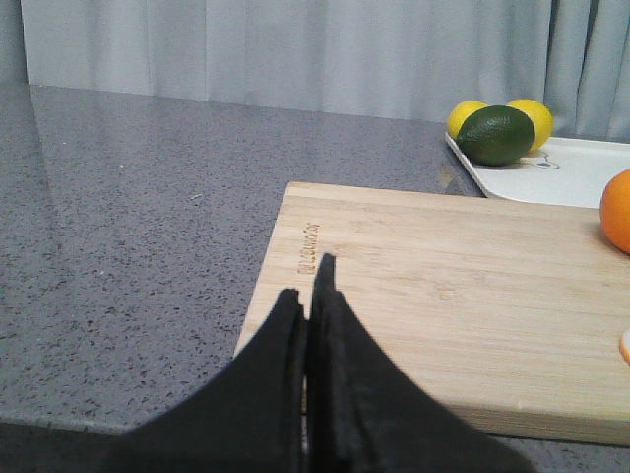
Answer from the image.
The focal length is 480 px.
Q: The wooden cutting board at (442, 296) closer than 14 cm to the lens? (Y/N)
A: N.
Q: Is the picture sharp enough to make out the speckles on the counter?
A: Yes, the speckled pattern on the counter is clearly visible.
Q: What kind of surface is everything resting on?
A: A dark grey speckled countertop
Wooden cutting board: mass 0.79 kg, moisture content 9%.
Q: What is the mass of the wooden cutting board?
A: 0.79 kg
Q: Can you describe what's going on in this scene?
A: A light wooden cutting board lies on a dark speckled counter, with the dark gripper reaching in from the bottom of the view. Behind it, a dark green item and some yellow ones sit at a white tray or board. A round orange object and part of another item are cut off at the right edge.
